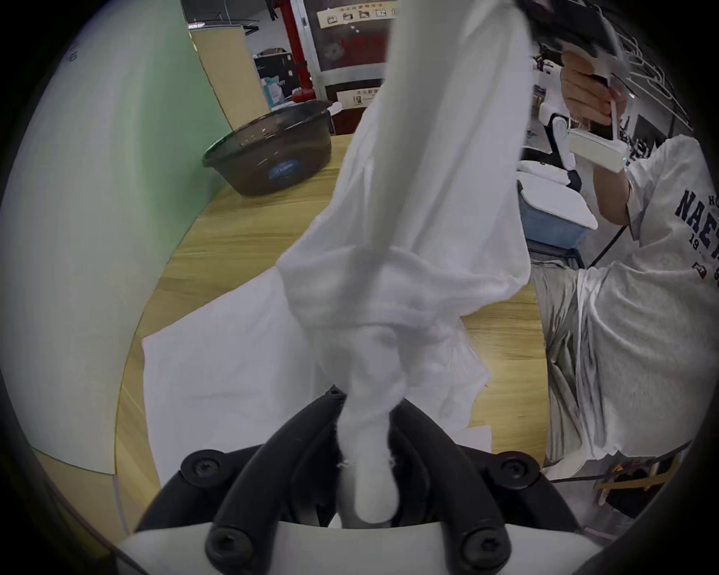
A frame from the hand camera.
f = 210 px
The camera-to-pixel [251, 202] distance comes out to 0.47 m.
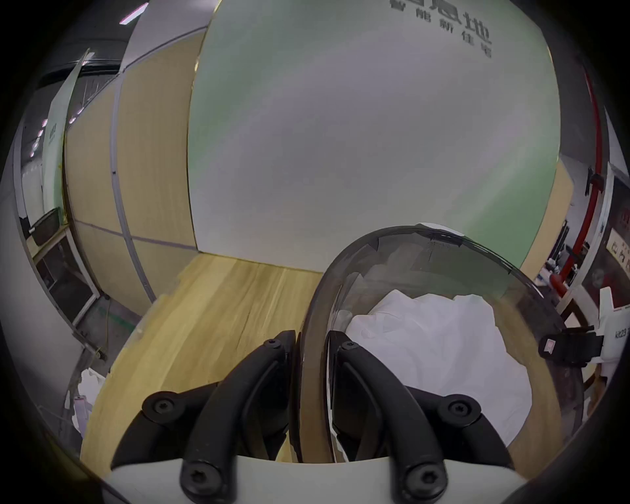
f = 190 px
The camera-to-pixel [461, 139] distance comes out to 0.29 m.
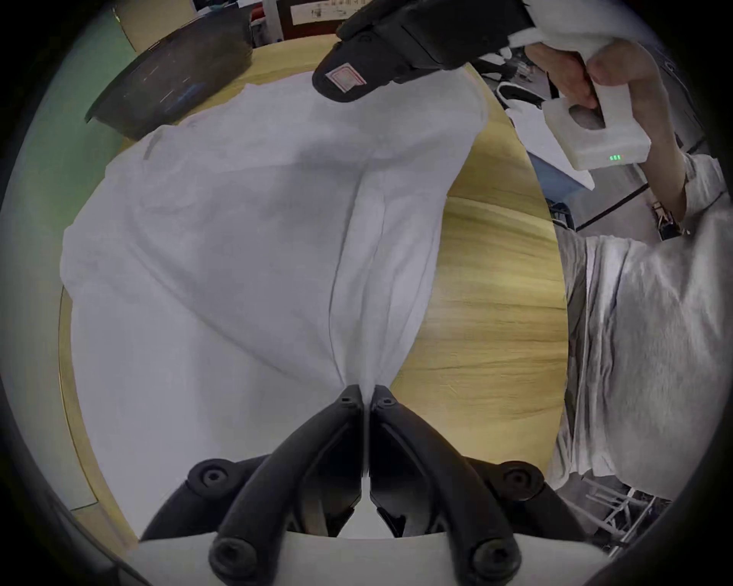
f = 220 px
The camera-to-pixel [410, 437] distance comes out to 0.07 m.
